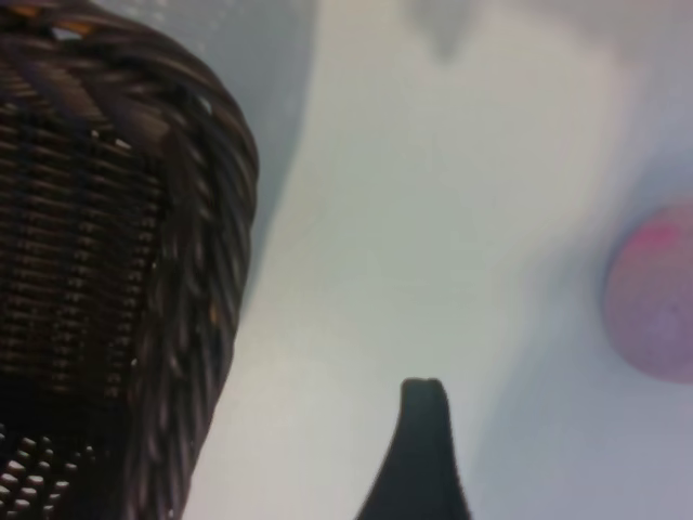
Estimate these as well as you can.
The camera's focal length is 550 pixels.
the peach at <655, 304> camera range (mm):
281
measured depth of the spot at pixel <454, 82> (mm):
268
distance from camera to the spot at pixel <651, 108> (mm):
270
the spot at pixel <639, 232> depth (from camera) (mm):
278
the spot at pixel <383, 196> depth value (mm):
276
